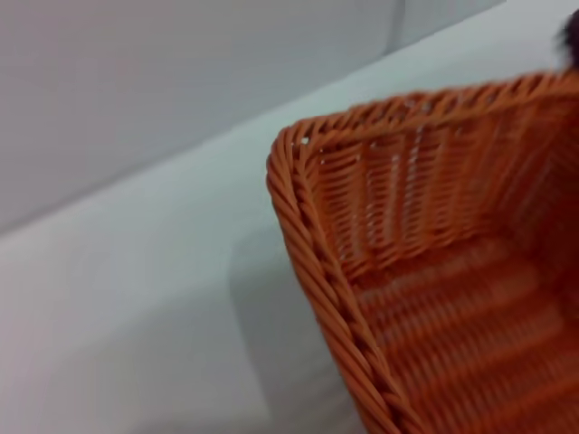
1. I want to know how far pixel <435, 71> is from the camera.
around 490 mm
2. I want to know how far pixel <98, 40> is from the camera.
around 327 mm
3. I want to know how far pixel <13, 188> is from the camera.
around 388 mm
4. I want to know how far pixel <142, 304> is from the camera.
around 374 mm
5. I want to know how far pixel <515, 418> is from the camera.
around 327 mm
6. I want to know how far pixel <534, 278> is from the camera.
around 383 mm
